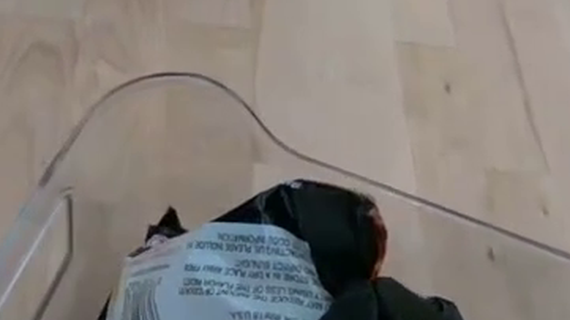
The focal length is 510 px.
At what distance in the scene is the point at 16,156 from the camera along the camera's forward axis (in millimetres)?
247

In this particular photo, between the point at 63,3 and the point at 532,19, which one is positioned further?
the point at 532,19

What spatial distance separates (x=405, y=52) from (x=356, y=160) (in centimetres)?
9.1

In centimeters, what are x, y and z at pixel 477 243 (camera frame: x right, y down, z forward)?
(10.7, 4.6, 27.5)

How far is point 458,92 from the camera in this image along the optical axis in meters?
0.325

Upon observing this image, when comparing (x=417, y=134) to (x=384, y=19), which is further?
(x=384, y=19)

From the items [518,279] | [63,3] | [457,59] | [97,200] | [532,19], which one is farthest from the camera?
[532,19]

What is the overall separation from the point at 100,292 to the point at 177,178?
0.214 feet

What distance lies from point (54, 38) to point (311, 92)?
5.51 inches

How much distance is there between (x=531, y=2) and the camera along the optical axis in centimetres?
38.0

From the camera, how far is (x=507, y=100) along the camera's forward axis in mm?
330

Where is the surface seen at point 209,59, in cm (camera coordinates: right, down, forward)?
(-4.2, -5.6, 29.7)

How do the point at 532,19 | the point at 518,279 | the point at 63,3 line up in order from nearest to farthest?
the point at 518,279, the point at 63,3, the point at 532,19

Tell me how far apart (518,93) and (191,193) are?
0.736 feet

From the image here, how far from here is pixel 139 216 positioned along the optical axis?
24.5cm

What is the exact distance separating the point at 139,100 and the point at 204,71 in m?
0.040

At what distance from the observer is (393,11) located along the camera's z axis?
0.345 m

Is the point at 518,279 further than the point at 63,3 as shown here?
No

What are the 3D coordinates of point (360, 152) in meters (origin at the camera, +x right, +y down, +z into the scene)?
(0.043, -0.004, 0.288)

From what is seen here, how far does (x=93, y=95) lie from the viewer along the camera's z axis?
10.68 inches

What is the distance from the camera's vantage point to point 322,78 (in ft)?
1.010

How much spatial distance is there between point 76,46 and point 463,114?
8.89 inches

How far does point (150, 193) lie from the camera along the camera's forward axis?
0.827 feet
